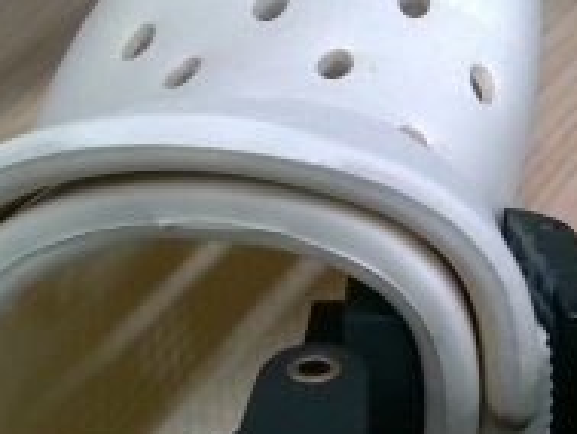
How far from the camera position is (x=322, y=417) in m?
0.065

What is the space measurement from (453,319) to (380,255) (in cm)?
1.1

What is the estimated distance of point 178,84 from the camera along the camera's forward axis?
0.102 meters

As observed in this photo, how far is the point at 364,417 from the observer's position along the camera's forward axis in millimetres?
64

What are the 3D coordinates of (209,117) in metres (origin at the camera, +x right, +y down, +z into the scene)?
(-0.008, -0.010, 0.073)

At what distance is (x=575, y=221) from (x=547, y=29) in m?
0.073

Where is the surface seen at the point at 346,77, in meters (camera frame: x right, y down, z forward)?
(0.008, -0.019, 0.094)

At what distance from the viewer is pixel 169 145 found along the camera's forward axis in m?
0.072

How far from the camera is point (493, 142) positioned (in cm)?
9.8

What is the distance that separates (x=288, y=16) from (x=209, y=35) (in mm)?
12

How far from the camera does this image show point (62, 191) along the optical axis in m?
0.078

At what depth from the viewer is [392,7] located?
10.2 cm

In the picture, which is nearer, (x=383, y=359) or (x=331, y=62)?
(x=383, y=359)

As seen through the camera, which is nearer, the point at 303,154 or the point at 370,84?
the point at 303,154

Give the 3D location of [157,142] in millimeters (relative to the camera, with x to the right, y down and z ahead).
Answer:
(-13, -8, 72)

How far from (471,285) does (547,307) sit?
0.50 inches

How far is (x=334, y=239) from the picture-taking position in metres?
0.074

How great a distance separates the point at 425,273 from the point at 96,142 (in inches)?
1.49

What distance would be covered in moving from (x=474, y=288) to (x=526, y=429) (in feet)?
0.060

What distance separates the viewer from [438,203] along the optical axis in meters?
0.073
